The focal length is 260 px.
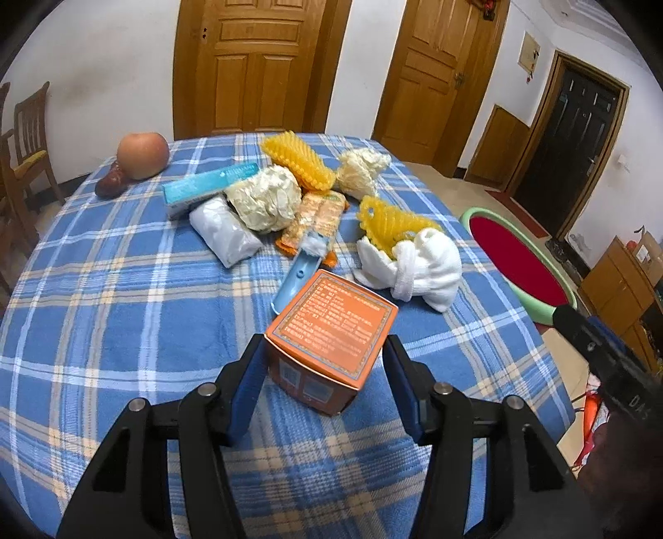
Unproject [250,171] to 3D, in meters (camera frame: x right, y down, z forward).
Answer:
(-0.069, -0.091, 0.207)

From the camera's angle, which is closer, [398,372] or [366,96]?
[398,372]

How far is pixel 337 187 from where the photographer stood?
0.280 meters

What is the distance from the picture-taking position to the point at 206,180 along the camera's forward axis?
18.6cm

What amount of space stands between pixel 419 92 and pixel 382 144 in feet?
1.906

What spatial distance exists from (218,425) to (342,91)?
68.10 inches

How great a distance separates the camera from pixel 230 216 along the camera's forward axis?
18.2 centimetres

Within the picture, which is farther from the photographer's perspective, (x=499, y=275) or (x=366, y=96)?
(x=366, y=96)

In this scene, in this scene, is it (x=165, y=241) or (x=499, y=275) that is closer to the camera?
(x=165, y=241)

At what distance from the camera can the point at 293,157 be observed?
21.8 cm

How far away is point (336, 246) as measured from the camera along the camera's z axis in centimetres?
22.0

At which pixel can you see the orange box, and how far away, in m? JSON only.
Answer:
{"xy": [332, 332], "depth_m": 0.101}

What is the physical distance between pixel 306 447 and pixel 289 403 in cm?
2.7

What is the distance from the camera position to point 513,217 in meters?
1.873

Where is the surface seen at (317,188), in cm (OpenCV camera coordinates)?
(-1.1, -7.9, 22.8)

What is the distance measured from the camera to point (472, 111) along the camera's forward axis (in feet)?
5.244

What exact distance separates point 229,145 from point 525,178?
3.105 meters

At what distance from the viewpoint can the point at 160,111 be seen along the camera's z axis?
1019 mm
